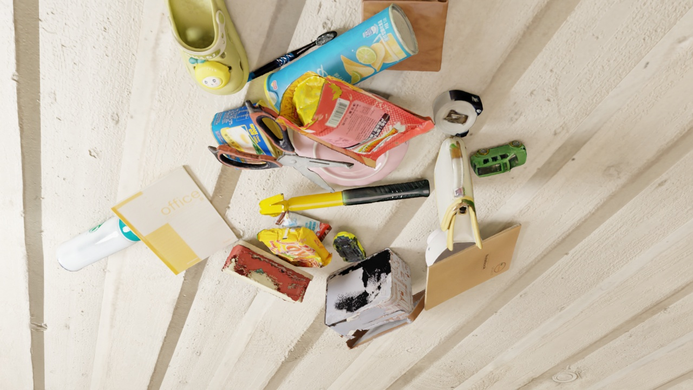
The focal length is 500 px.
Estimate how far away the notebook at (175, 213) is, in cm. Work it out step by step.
Edges: (146, 186), (203, 260)
Physical size across the view: about 17.3 cm
Size in the image = sqrt((203 - 146)^2 + (260 - 186)^2) = 93 px
Distance from the camera = focal length * physical size / size in the image = 500 * 17.3 / 93 = 93.0 cm
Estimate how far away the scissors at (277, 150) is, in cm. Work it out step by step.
Edges: (211, 125), (353, 166)
Physical size across the view: about 22.6 cm
Size in the image = sqrt((353 - 211)^2 + (166 - 125)^2) = 148 px
Distance from the camera = focal length * physical size / size in the image = 500 * 22.6 / 148 = 76.4 cm
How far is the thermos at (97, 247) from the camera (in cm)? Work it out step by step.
Edges: (59, 264), (128, 227)
Physical size across the view: about 15.4 cm
Size in the image = sqrt((128 - 59)^2 + (264 - 227)^2) = 78 px
Distance from the camera = focal length * physical size / size in the image = 500 * 15.4 / 78 = 98.7 cm
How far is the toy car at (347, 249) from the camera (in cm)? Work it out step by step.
Edges: (338, 232), (360, 261)
Physical size across the view: about 7.2 cm
Size in the image = sqrt((360 - 338)^2 + (261 - 232)^2) = 36 px
Distance from the camera = focal length * physical size / size in the image = 500 * 7.2 / 36 = 100.0 cm
